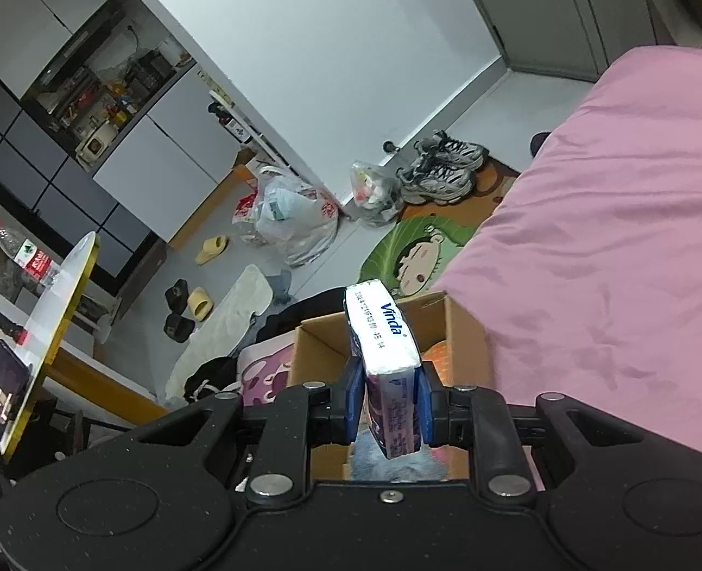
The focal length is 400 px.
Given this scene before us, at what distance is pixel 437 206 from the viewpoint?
1.18 meters

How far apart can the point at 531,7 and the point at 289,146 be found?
941 millimetres

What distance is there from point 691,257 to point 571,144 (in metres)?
0.21

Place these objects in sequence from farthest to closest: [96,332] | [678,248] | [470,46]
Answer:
[96,332]
[470,46]
[678,248]

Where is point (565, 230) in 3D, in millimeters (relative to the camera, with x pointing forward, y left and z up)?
(361, -213, 54)

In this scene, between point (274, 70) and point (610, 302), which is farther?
point (274, 70)

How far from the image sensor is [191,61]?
1858mm

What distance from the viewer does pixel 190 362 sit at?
58.92 inches

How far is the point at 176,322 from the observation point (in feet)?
5.42

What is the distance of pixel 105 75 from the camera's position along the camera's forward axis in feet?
6.33

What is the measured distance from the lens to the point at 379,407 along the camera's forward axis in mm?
128

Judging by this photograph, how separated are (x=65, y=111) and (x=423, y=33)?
2179mm

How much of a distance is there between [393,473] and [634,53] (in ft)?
2.04

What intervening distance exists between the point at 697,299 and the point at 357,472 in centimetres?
33.2

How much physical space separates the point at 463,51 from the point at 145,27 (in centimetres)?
200.0

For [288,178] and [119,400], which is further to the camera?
[288,178]

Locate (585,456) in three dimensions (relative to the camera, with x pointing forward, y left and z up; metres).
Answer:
(0.059, -0.041, -0.031)

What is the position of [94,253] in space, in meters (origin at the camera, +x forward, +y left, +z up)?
(0.612, 0.455, 0.050)

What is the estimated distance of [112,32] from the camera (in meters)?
1.84

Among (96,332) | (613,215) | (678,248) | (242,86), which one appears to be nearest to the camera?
(678,248)

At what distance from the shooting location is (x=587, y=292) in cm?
31.8

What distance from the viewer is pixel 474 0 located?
1.18 metres

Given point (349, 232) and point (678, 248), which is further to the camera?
point (349, 232)
